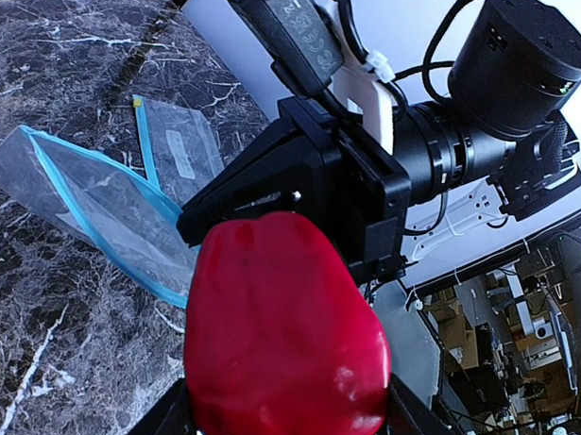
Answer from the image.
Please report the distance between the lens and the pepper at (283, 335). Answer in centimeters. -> 8.9
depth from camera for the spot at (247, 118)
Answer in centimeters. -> 63.1
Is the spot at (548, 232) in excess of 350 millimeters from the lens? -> yes
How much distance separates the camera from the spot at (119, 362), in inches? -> 10.2
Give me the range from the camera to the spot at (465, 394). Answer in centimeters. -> 296.3
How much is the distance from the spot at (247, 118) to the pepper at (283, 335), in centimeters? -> 59.6
